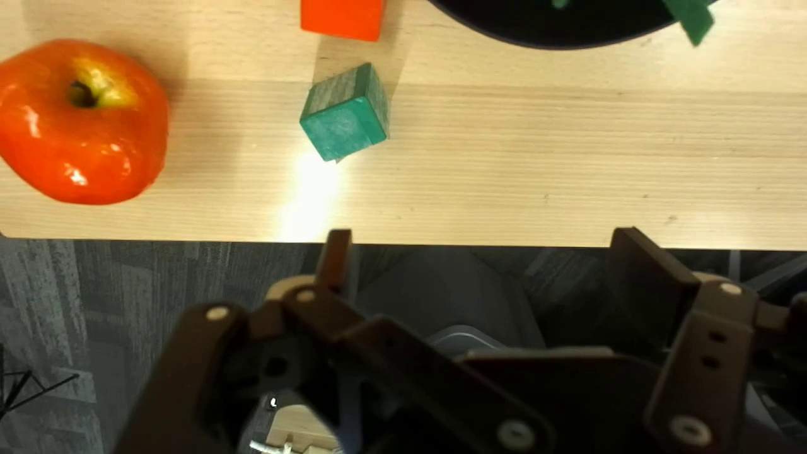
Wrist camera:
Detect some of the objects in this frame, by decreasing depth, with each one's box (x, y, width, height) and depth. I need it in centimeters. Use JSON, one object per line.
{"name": "green cube", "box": [300, 63, 88, 98], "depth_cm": 22.2}
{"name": "red apple", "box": [0, 40, 168, 164], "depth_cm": 20.4}

